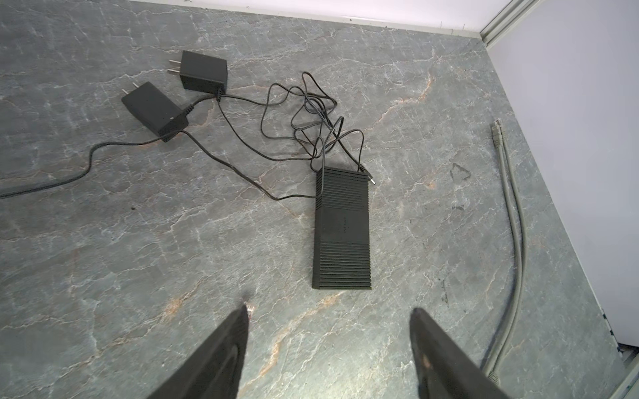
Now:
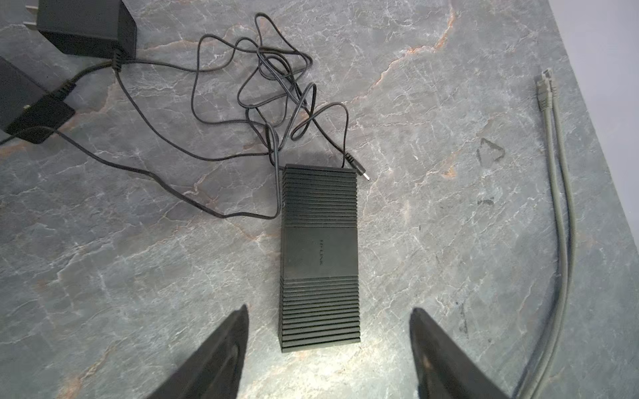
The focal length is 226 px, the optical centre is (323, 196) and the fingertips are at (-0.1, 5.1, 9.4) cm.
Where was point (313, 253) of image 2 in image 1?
[339, 226]
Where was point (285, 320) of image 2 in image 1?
[321, 268]
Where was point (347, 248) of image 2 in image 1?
[362, 224]
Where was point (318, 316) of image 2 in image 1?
[343, 268]
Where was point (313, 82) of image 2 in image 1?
[340, 116]
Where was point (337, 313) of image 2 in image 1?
[355, 268]
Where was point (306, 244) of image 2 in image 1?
[335, 219]
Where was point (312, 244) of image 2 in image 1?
[338, 219]
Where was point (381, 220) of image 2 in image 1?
[383, 213]
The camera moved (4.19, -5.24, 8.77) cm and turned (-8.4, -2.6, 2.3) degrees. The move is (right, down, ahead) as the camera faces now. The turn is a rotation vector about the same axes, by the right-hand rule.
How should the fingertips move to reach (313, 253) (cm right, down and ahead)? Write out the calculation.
Match in image 1: (339, 226)
Lens distortion: small
Without the rotation = (339, 226) rotated by (8.4, 2.6, -2.3) degrees = (350, 192)
Disparity in y = 192 - 253 = -61 px
Pixels from centre = 192 - 196 = -4 px
Depth = (focal length × move down - pixels from centre × move ahead) / disparity = (226 × (-5.24) - (-4) × 8.77) / (-61) = (-1184.24 - (-35.08)) / (-61) = -1149.16 / (-61) = 18.8 cm
Right of the camera ≈ -0.8 cm
Down from the camera ≈ 4.5 cm
From the fingertips = (right, down, depth) - fingertips = (-0.8, 4.5, 18.8) - (-0.1, 5.1, 9.4) = (-0.7, -0.6, 9.4) cm
Would closing now pinch that exact spot? no
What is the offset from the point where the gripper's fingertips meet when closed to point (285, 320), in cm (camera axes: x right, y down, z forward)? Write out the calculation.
Match in image 1: (321, 268)
Lens distortion: small
Without the rotation = (321, 268) rotated by (8.4, 2.6, -2.3) degrees = (333, 233)
Disparity in y = 233 - 320 = -87 px
Pixels from centre = 233 - 196 = 37 px
Depth = (focal length × move down - pixels from centre × move ahead) / disparity = (226 × (-5.24) - 37 × 8.77) / (-87) = (-1184.24 - 324.49) / (-87) = -1508.73 / (-87) = 17.3 cm
Right of the camera ≈ -2.9 cm
Down from the camera ≈ 9.0 cm
From the fingertips = (right, down, depth) - fingertips = (-2.9, 9.0, 17.3) - (-0.1, 5.1, 9.4) = (-2.8, 3.9, 7.9) cm
Would closing now pinch that exact spot? no
